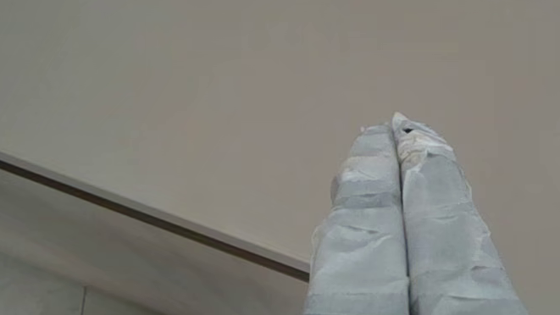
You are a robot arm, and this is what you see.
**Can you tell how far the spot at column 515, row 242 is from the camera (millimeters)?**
Around 184 mm.

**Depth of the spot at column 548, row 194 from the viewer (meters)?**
Around 0.188 m.

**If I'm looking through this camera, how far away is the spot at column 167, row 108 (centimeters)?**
Around 22.5 cm.

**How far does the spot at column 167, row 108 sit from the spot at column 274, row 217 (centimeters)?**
Around 6.4 cm.

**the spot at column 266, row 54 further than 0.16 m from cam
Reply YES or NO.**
YES.

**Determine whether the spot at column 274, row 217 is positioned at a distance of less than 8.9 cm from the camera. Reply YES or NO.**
NO.

